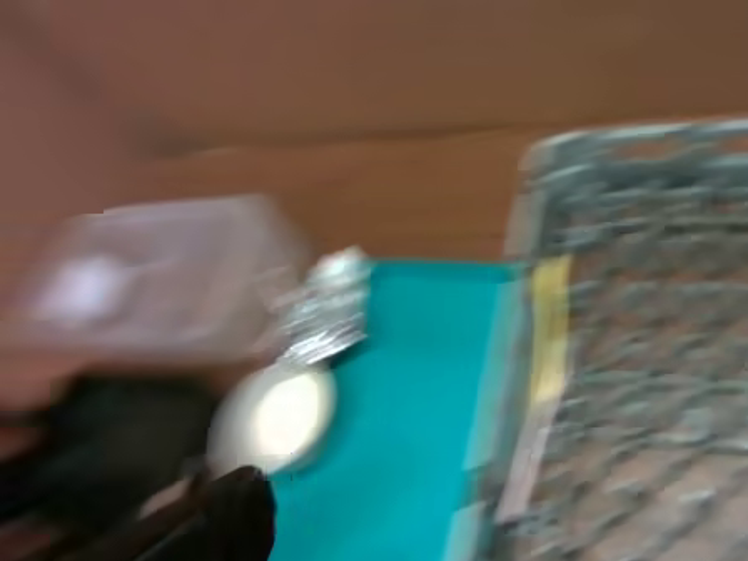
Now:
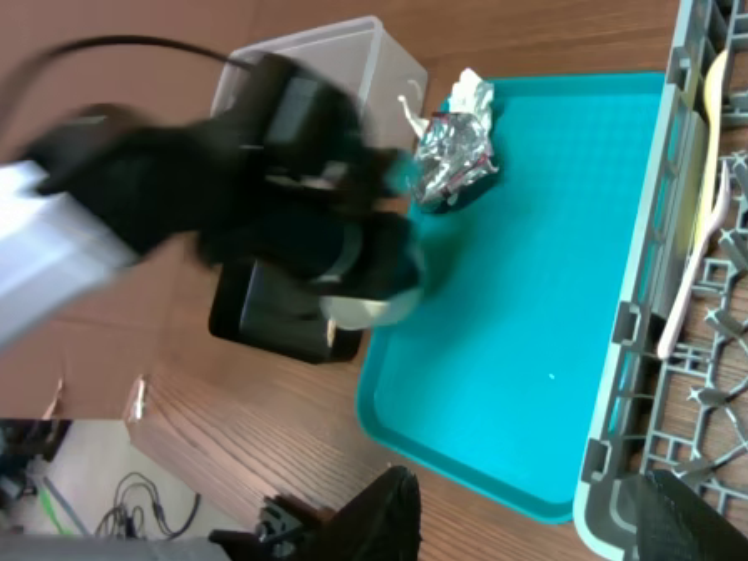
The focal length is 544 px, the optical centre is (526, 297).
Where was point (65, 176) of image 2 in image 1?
moved
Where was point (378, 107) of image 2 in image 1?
[255, 272]
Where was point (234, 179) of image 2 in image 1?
moved
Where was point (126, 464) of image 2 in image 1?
out of view
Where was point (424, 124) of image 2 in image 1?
[297, 295]
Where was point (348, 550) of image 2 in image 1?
on the gripper
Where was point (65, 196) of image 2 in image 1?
out of view
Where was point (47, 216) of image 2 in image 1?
out of view
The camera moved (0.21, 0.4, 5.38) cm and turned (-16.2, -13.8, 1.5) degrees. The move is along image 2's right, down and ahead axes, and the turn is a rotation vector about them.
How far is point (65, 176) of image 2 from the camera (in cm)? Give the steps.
Match in image 1: it moved, so can't triangulate
Estimated depth ≈ 25.4 cm
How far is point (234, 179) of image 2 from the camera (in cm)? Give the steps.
Match in image 1: it moved, so can't triangulate
Estimated depth ≈ 30.4 cm
